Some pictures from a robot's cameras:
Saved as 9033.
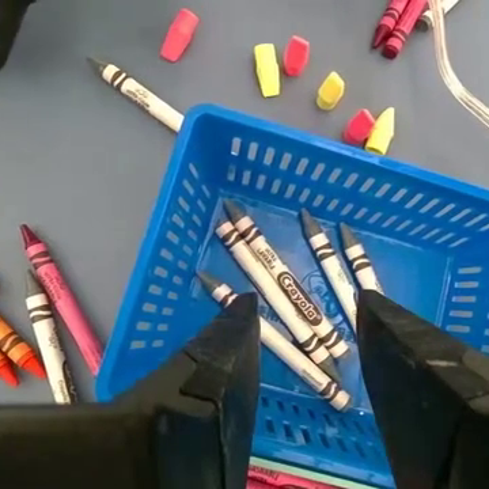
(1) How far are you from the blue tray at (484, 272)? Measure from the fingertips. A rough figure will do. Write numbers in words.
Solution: Twelve centimetres
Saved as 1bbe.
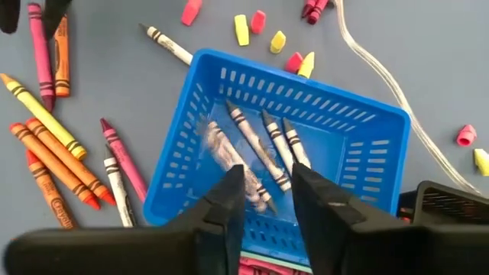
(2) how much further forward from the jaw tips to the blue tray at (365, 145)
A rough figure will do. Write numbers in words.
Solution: Nine centimetres
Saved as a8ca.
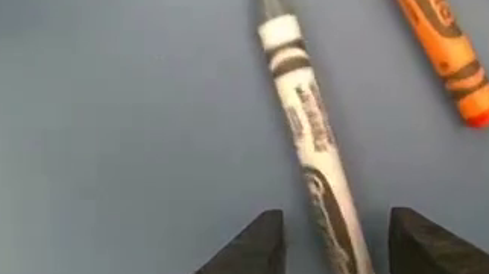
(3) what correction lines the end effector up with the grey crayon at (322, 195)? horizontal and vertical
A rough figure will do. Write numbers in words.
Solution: Left zero centimetres and up one centimetre
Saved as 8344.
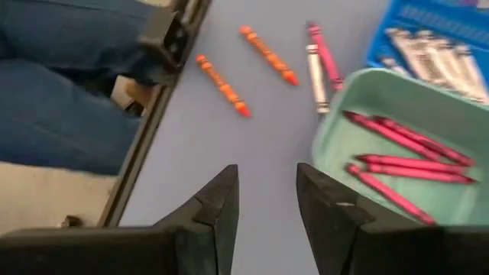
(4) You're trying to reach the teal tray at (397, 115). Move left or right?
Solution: Right
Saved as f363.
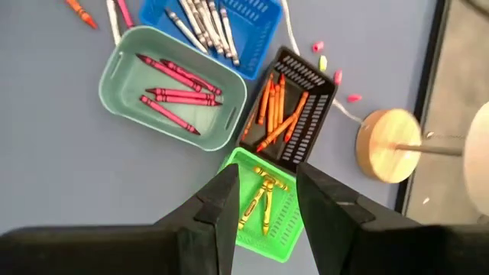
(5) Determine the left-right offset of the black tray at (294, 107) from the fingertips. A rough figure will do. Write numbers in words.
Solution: Right seven centimetres
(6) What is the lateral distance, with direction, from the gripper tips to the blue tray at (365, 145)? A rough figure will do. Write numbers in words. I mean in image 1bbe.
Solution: Right eight centimetres
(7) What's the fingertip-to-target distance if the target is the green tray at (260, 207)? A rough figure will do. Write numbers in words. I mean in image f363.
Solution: Thirty centimetres
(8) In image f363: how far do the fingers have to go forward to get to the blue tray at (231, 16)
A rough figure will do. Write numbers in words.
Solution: Thirty-one centimetres
